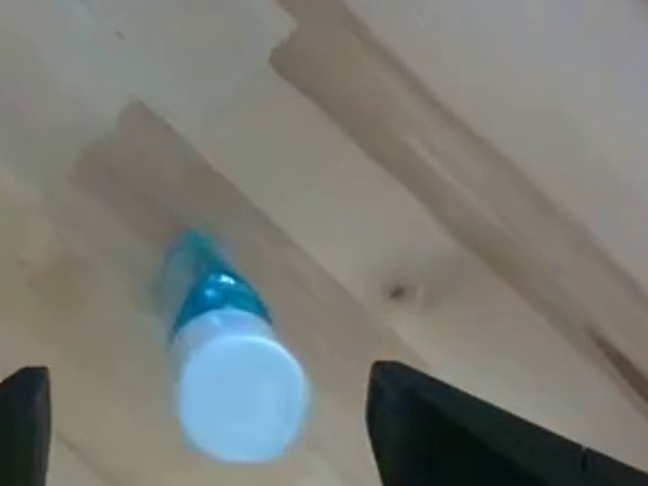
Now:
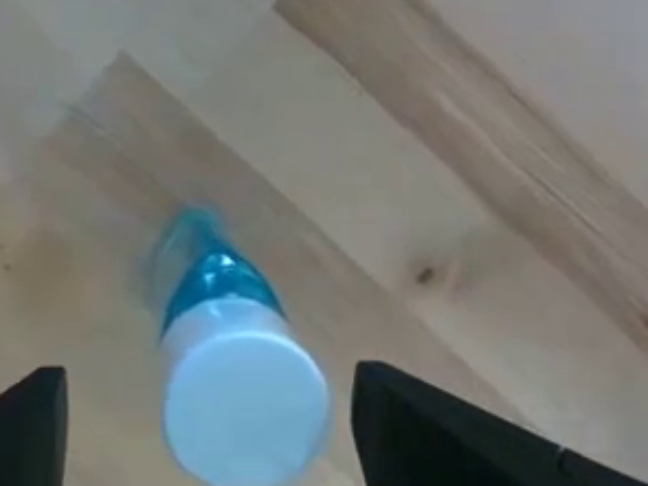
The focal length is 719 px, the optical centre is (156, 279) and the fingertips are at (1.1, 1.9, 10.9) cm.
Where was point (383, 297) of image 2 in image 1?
[360, 311]
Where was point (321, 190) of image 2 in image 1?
[307, 218]
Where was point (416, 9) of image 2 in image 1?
[392, 67]
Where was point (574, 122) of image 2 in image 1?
[530, 164]
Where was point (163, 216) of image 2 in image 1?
[168, 239]
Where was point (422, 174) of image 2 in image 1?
[396, 206]
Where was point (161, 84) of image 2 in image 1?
[171, 126]
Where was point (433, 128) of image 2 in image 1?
[406, 168]
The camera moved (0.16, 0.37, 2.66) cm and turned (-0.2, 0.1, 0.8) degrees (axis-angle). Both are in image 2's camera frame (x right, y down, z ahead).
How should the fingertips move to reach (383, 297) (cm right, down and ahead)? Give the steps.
Match in image 1: (360, 311)
Lens distortion: small
With the camera's turn undone = (360, 311) rotated by (0.2, -0.1, -0.8) degrees = (359, 306)
Parallax in x = 359 - 383 = -24 px
Pixels from centre = 359 - 156 = 203 px
Depth = (focal length × move right - pixels from centre × move ahead) / parallax = (719 × 0.16 - 203 × 2.66) / (-24) = (115.04 - 539.98) / (-24) = -424.94 / (-24) = 17.7 cm
Right of the camera = (x - centre x) × depth / focal length = (383 - 156) × 17.7 / 719 = 5.6 cm
Down from the camera = (y - centre y) × depth / focal length = (297 - 279) × 17.7 / 719 = 0.4 cm
From the fingertips = (right, down, depth) - fingertips = (5.6, 0.4, 17.7) - (1.1, 1.9, 10.9) = (4.5, -1.5, 6.8) cm
Between the fingers? no
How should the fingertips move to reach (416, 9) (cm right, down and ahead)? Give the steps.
Match in image 1: (392, 67)
Lens distortion: small
With the camera's turn undone = (392, 67) rotated by (0.2, -0.1, -0.8) degrees = (388, 61)
Parallax in y = 61 - 9 = 52 px
Pixels from centre = 61 - 279 = -218 px
Depth = (focal length × move down - pixels from centre × move ahead) / parallax = (719 × 0.37 - (-218) × 2.66) / 52 = (266.03 - (-579.88)) / 52 = 845.91 / 52 = 16.3 cm
Right of the camera = (x - centre x) × depth / focal length = (416 - 156) × 16.3 / 719 = 5.9 cm
Down from the camera = (y - centre y) × depth / focal length = (9 - 279) × 16.3 / 719 = -6.1 cm
From the fingertips = (right, down, depth) - fingertips = (5.9, -6.1, 16.3) - (1.1, 1.9, 10.9) = (4.8, -8.0, 5.4) cm
Between the fingers? no
